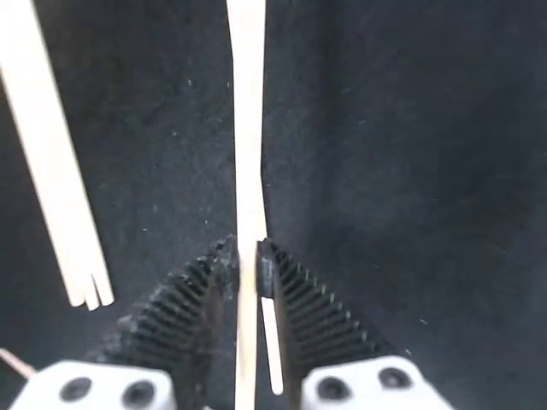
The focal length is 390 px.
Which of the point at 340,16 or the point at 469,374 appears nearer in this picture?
the point at 340,16

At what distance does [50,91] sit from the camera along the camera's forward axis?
0.152 metres

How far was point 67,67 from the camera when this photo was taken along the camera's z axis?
0.149 m

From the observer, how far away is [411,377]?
0.075 m

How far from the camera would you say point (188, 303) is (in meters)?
0.100

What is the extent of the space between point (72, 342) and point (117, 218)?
0.073 meters

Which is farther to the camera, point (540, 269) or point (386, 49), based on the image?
point (540, 269)

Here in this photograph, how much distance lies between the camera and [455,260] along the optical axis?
18.2 cm

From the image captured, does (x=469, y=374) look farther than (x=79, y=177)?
Yes

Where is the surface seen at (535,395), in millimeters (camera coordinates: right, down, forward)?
(144, 106, 208)

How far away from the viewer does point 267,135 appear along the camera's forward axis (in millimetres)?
160

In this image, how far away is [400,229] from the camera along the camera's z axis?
176 mm

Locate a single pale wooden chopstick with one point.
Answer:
[246, 128]

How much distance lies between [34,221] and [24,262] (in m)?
0.022

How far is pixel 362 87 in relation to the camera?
0.515ft

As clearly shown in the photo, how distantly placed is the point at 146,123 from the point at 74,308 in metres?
0.096

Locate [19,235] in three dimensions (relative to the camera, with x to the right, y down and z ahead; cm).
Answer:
(-11.0, 1.6, 17.2)

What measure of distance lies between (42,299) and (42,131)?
80 mm
